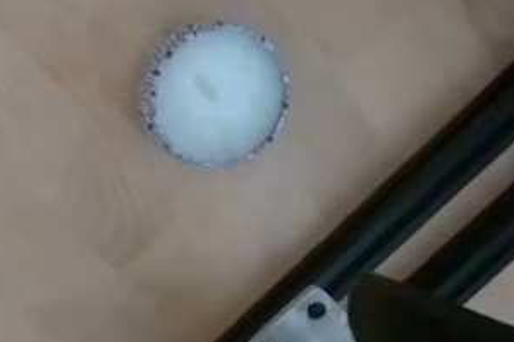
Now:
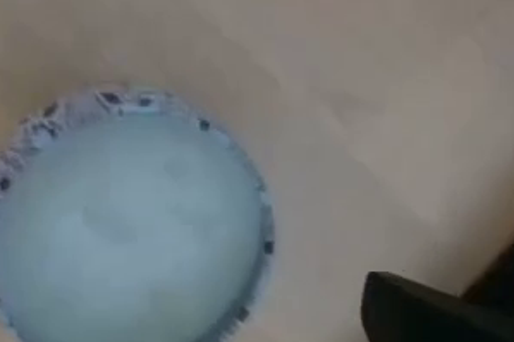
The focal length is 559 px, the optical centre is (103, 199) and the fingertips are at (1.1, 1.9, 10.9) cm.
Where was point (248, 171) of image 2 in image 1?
[280, 64]
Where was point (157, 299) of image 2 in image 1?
[228, 126]
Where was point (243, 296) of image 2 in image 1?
[270, 131]
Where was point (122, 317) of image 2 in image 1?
[211, 134]
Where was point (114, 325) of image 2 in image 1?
[206, 138]
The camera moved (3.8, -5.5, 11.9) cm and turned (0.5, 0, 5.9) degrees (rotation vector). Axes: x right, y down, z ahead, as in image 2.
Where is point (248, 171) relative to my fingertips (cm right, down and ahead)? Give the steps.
Same point in image 1: (280, 64)
Lens distortion: small
Without the rotation = (280, 64) rotated by (-0.5, 0, -5.9) degrees = (265, 52)
Disparity in y = 52 - 171 = -119 px
Pixels from centre = 52 - 199 = -147 px
Depth = (focal length × move down - pixels from centre × move ahead) / disparity = (559 × (-5.5) - (-147) × 11.9) / (-119) = (-3074.5 - (-1749.3)) / (-119) = -1325.2 / (-119) = 11.1 cm
Right of the camera = (x - centre x) × depth / focal length = (248 - 103) × 11.1 / 559 = 2.9 cm
Down from the camera = (y - centre y) × depth / focal length = (171 - 199) × 11.1 / 559 = -0.6 cm
From the fingertips = (right, down, depth) - fingertips = (2.9, -0.6, 11.1) - (1.1, 1.9, 10.9) = (1.8, -2.5, 0.2) cm
Is that point where the fingertips would close? no
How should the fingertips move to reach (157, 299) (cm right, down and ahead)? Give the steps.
Same point in image 1: (228, 126)
Lens distortion: small
Without the rotation = (228, 126) rotated by (-0.5, 0, -5.9) degrees = (220, 119)
Disparity in y = 119 - 299 = -180 px
Pixels from centre = 119 - 199 = -80 px
Depth = (focal length × move down - pixels from centre × move ahead) / disparity = (559 × (-5.5) - (-80) × 11.9) / (-180) = (-3074.5 - (-952)) / (-180) = -2122.5 / (-180) = 11.8 cm
Right of the camera = (x - centre x) × depth / focal length = (157 - 103) × 11.8 / 559 = 1.1 cm
Down from the camera = (y - centre y) × depth / focal length = (299 - 199) × 11.8 / 559 = 2.1 cm
From the fingertips = (right, down, depth) - fingertips = (1.1, 2.1, 11.8) - (1.1, 1.9, 10.9) = (0.0, 0.2, 0.9) cm
Is that point where the fingertips would close? maybe
